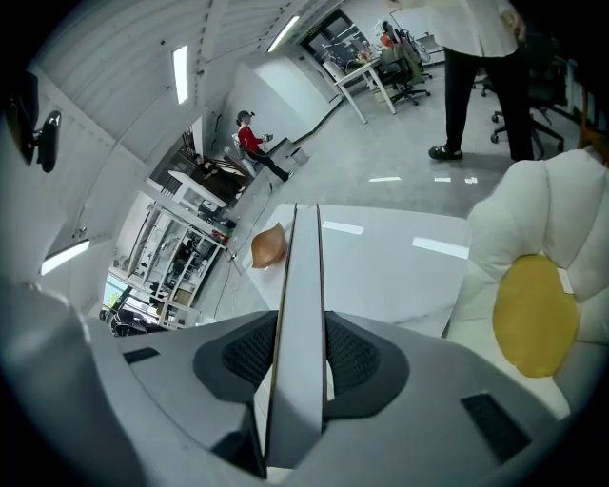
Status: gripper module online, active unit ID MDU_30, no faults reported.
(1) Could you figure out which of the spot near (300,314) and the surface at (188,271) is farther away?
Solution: surface at (188,271)
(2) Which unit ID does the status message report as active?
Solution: The active unit ID is MDU_30.
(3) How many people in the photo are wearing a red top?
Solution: One
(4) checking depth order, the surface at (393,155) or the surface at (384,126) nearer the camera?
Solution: surface at (393,155)
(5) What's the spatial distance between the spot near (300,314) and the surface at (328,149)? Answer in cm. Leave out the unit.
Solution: 256
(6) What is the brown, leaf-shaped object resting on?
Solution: A white tabletop
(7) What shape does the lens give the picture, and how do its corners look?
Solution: The view is rounded and warped like a fisheye, with dark corners.
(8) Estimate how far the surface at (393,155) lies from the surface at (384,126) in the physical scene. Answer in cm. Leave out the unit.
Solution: 74
